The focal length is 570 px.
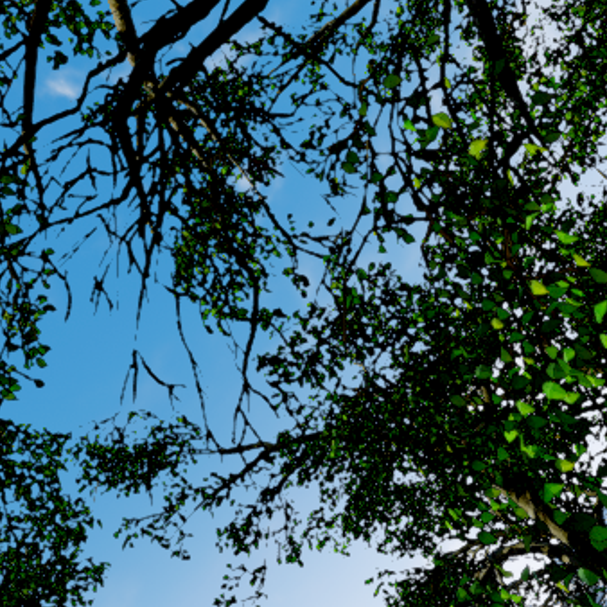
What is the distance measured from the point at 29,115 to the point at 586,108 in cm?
668

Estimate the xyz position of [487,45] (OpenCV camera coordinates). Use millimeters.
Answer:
(1173, -1677, 3659)

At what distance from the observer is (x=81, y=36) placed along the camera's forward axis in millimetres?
7041

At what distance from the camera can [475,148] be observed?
143 inches

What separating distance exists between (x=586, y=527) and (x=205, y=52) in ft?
10.7

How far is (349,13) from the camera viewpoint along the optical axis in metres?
10.6

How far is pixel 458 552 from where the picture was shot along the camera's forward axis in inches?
1148

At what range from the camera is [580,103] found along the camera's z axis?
7631 millimetres

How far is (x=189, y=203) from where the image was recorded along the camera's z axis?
28.2 feet

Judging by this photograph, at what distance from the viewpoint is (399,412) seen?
1095 cm

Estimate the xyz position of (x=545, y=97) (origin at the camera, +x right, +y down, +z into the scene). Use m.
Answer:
(1.47, -1.29, 3.56)

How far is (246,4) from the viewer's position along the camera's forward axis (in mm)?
3434

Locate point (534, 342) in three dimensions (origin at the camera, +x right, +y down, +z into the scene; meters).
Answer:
(1.65, 0.25, 4.35)

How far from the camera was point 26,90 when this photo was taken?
4992 millimetres

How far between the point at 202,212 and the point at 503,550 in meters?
11.5
